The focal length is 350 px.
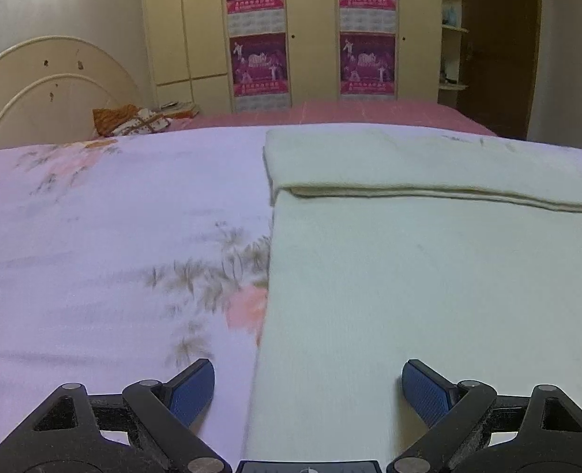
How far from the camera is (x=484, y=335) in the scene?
0.474ft

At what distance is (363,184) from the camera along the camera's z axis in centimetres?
26.6

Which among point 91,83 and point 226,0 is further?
point 226,0

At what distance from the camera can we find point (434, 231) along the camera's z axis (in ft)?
0.722

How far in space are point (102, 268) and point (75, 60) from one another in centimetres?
161.3

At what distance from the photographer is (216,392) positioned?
131 millimetres

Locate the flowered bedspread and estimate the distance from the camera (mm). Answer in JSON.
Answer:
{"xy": [74, 246], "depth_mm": 229}

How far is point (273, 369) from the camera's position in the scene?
13.8 cm

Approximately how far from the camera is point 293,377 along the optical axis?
0.134m

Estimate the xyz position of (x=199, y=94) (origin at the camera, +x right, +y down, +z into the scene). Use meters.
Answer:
(-0.629, -0.986, 2.241)

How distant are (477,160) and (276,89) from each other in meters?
2.144

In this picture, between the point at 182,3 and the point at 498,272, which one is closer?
the point at 498,272

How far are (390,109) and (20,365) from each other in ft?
5.899

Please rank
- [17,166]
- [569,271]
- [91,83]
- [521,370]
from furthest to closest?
1. [91,83]
2. [17,166]
3. [569,271]
4. [521,370]

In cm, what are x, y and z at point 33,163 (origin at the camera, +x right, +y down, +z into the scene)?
(-36.1, -11.6, 39.4)

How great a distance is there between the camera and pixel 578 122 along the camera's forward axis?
206.8cm

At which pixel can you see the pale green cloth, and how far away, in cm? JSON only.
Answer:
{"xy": [450, 284], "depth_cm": 17.6}

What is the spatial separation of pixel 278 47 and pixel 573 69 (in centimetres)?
235.6

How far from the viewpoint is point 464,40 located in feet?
7.583
